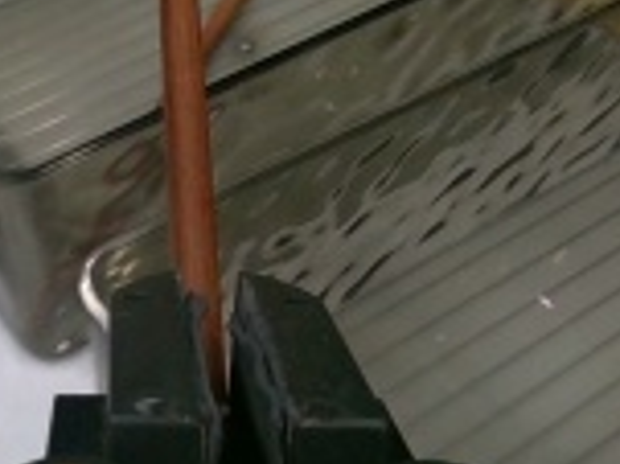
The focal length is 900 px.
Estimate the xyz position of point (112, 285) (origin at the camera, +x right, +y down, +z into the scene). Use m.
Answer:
(-0.038, 0.010, 0.171)

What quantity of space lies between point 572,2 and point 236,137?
0.131m

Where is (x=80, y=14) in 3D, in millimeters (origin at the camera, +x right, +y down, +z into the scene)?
(-87, -83, 332)

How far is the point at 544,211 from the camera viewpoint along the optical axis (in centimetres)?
29.5

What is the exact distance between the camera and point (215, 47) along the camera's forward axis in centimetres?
32.5

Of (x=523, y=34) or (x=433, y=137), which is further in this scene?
(x=523, y=34)

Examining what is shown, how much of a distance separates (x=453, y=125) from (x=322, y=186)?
41 mm

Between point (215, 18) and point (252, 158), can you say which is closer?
point (252, 158)

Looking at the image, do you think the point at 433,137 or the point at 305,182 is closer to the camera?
the point at 305,182

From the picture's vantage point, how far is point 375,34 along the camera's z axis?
0.231 meters

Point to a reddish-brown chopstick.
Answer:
[182, 96]

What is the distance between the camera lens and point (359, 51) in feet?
0.757

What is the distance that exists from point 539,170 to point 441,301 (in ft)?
0.173

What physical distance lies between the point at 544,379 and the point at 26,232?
14.5 cm

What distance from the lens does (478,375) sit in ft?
0.832

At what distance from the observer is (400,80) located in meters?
0.256

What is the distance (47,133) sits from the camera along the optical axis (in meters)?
0.292

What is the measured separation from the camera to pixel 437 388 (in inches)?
9.81
